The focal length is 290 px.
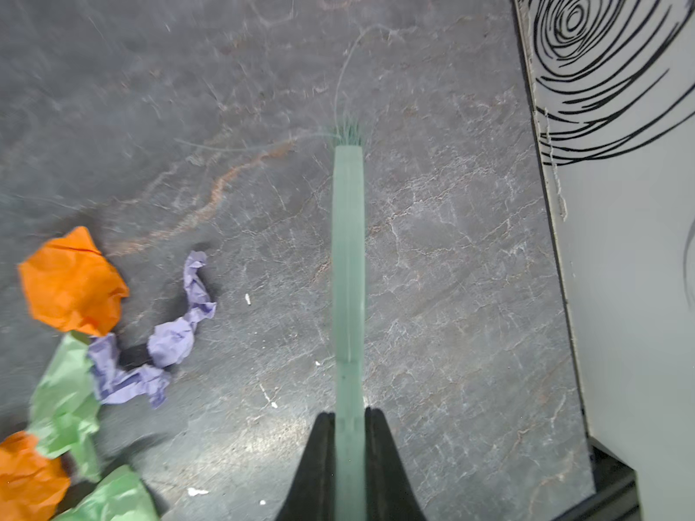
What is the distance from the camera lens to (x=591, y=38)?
0.312m

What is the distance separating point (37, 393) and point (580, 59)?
0.573 m

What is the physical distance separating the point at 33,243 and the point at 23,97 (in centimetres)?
9.8

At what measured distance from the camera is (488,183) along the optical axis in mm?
312

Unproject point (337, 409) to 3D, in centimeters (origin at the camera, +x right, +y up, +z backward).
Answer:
(-0.3, -3.7, -7.8)

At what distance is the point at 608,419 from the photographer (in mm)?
380

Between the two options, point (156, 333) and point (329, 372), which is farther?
point (329, 372)

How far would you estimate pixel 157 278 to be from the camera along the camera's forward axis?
23.2 centimetres

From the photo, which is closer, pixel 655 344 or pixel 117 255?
pixel 117 255

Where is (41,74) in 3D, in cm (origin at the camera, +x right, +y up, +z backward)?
(-22.1, 12.6, -21.1)

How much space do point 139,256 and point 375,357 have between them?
0.706 feet

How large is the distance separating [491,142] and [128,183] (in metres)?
0.342

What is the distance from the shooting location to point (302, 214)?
0.853 ft

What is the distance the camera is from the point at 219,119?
0.793 ft

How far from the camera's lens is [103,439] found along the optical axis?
0.224 meters

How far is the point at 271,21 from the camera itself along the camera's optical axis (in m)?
0.253

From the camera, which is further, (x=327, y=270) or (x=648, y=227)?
(x=648, y=227)

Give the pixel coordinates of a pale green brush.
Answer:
[348, 252]
